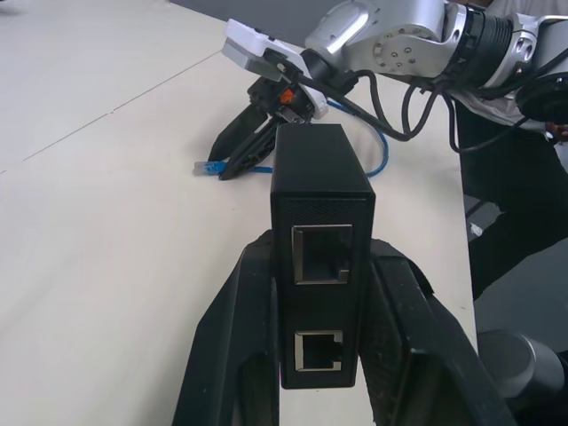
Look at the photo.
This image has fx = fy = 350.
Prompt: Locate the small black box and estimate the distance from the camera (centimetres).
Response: (319, 257), 7 cm

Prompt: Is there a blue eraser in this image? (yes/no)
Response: No.

